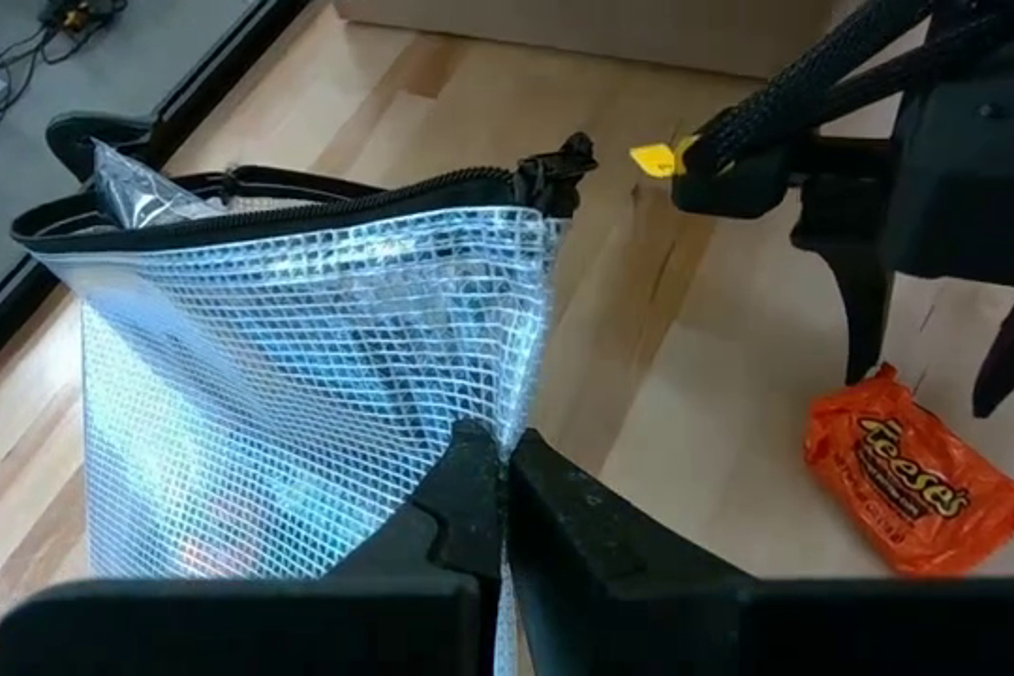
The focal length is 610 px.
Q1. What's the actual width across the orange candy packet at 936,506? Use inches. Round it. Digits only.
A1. 2

